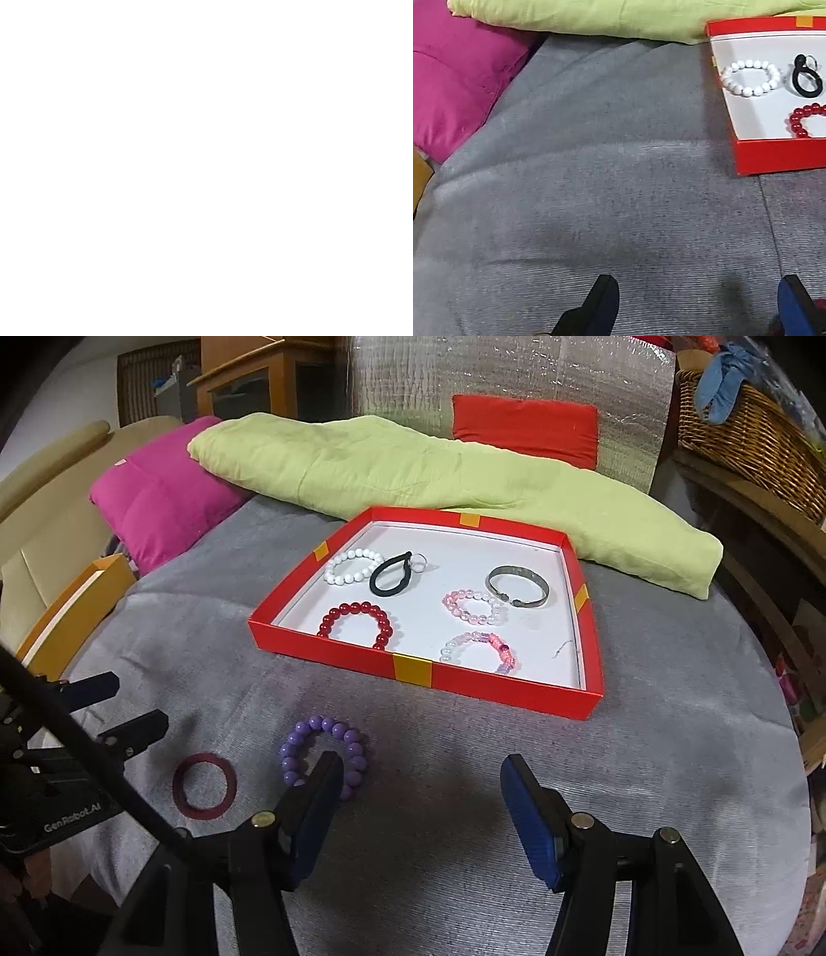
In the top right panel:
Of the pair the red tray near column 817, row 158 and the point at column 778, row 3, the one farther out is the point at column 778, row 3.
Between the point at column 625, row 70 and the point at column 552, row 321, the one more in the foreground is the point at column 552, row 321.
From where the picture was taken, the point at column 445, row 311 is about 200 mm away.
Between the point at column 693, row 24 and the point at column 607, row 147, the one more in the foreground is the point at column 607, row 147.
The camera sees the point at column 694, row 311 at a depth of 146 mm.
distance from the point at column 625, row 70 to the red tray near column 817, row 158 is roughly 256 mm
